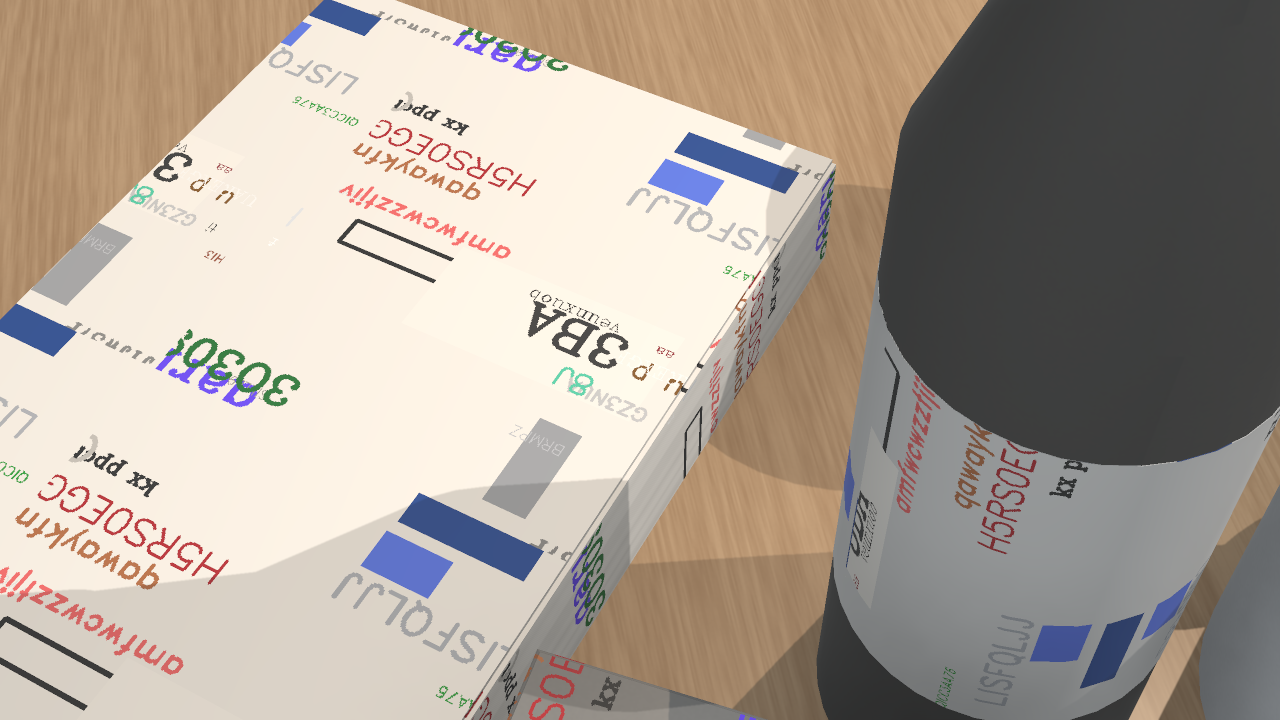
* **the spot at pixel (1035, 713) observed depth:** 271 mm
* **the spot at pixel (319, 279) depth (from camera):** 348 mm
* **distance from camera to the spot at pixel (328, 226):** 357 mm
